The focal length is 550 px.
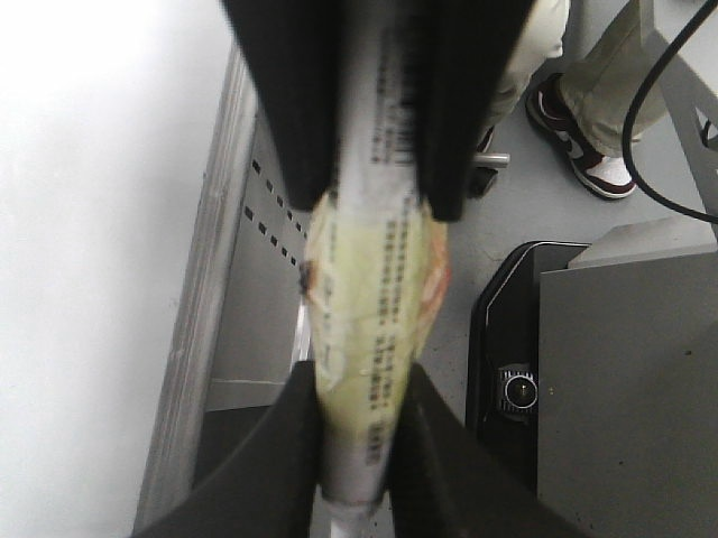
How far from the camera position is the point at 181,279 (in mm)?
229

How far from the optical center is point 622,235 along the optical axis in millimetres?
828

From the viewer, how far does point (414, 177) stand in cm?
7.7

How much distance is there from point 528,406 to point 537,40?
1.619 ft

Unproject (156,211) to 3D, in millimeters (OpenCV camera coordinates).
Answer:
(-82, -14, 223)

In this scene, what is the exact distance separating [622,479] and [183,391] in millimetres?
529

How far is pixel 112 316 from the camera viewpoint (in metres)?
0.209

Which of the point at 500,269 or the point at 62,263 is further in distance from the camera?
the point at 500,269

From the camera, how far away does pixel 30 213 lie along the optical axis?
19.1 cm

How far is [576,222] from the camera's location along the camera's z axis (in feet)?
3.525

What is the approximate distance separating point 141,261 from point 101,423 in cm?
6.1

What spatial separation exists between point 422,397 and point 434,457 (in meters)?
0.019

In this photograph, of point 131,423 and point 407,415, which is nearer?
point 407,415

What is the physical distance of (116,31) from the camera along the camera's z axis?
0.215 m

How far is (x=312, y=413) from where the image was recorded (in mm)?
90

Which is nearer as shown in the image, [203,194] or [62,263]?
[62,263]

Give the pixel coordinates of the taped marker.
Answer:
[376, 281]

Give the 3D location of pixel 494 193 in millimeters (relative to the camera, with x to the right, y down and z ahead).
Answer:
(266, -106, 1095)
